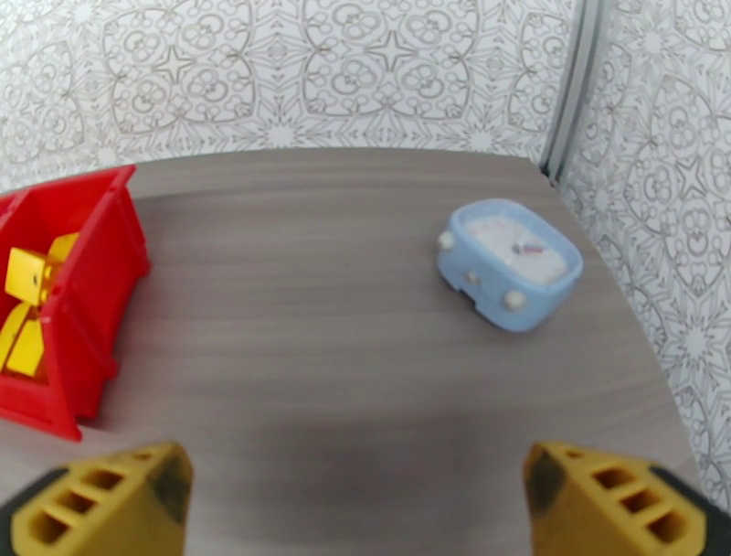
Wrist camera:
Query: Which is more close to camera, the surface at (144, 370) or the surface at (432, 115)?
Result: surface at (144, 370)
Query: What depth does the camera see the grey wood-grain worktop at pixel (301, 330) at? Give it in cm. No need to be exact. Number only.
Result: 23
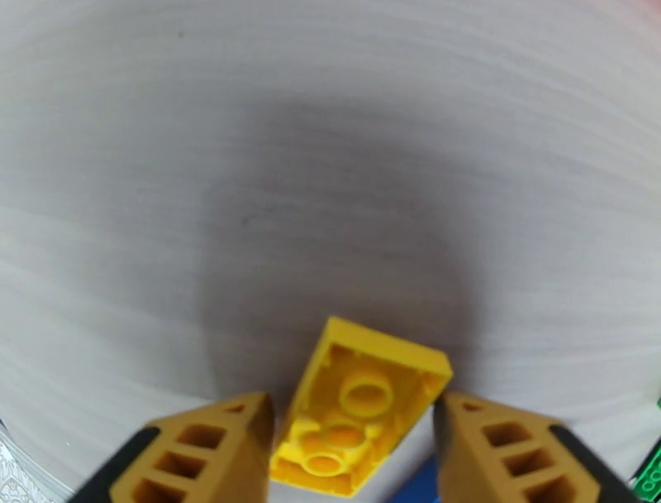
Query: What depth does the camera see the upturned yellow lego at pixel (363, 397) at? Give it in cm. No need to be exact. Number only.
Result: 8
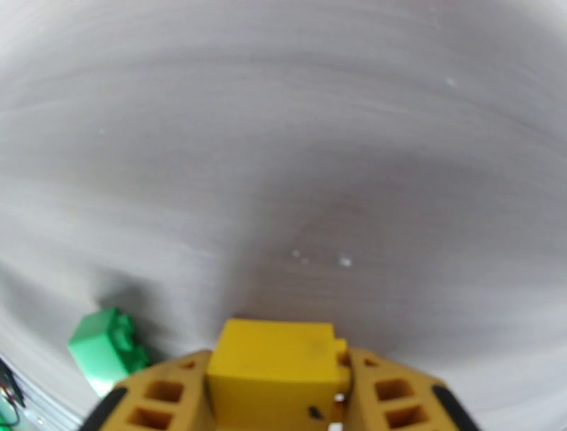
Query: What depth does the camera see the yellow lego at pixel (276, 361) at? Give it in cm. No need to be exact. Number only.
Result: 8
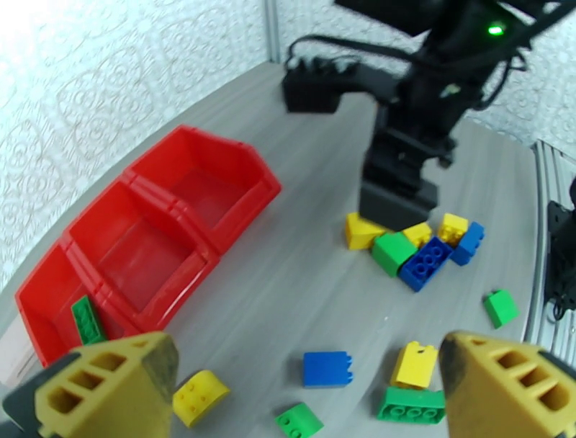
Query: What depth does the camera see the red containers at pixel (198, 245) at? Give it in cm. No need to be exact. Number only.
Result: 30
